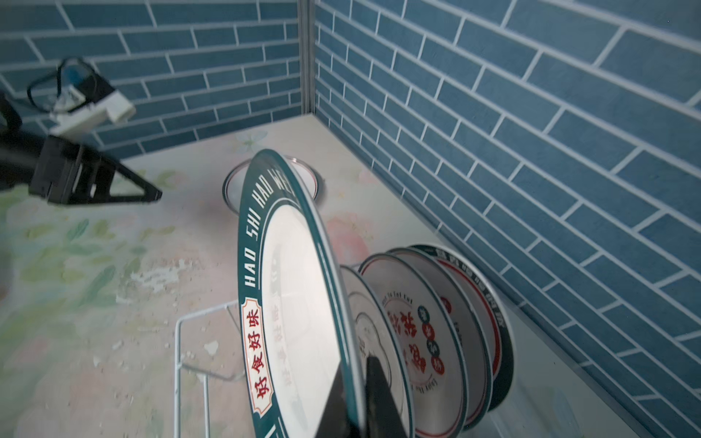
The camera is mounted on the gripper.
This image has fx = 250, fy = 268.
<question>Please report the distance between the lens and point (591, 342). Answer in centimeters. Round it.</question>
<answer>41 cm</answer>
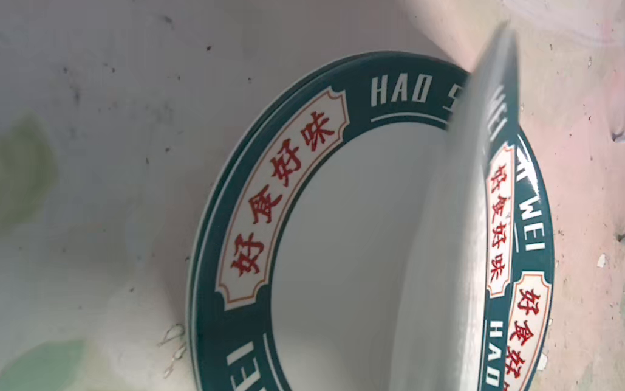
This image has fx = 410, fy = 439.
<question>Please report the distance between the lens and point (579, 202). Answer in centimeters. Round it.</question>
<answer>25 cm</answer>
